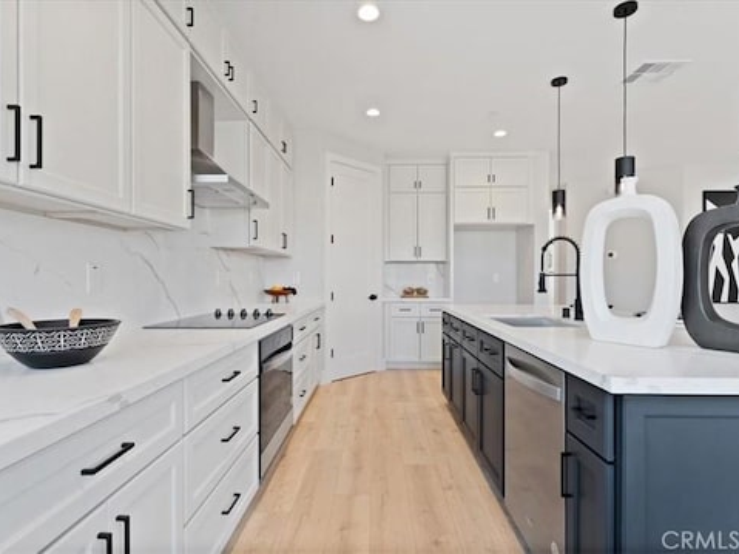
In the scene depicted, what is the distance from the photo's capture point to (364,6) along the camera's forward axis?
2.61m

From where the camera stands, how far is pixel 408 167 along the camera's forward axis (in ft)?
19.1

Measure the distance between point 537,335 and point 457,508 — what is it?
102cm

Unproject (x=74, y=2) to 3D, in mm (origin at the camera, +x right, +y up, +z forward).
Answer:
(-826, 770, 1263)

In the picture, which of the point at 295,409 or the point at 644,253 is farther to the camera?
the point at 644,253

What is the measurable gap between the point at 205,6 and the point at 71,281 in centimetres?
150

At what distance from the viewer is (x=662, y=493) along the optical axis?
1111 millimetres

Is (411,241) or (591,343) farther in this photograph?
(411,241)

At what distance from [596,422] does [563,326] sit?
1268mm

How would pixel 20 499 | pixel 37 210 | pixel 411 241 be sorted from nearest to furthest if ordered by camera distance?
1. pixel 20 499
2. pixel 37 210
3. pixel 411 241

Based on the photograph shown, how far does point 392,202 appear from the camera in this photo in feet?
19.1

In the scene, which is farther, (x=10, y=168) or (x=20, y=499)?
(x=10, y=168)

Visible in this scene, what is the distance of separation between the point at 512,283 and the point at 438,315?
4.39 ft

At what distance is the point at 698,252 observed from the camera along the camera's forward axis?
1.44 m

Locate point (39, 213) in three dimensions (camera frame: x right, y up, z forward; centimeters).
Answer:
(-111, 21, 151)

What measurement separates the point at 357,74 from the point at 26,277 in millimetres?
2793

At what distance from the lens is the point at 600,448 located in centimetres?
116

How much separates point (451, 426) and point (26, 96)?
3.21m

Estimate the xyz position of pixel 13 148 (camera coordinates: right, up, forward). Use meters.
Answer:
(-0.82, 0.30, 1.04)

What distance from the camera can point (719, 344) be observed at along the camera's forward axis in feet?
4.63

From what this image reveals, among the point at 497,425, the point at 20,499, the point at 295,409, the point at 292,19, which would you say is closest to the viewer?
the point at 20,499

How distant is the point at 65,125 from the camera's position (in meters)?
1.22

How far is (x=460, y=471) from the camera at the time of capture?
2665mm
